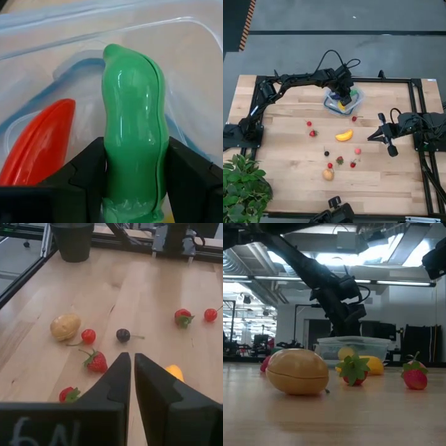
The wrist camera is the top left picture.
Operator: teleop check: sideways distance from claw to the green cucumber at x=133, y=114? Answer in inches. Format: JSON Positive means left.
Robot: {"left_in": 0.1}
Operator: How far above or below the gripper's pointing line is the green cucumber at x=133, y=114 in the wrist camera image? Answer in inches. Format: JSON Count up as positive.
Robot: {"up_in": 1.0}
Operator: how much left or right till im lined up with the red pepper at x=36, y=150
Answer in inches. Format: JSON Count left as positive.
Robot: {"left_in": 2.0}
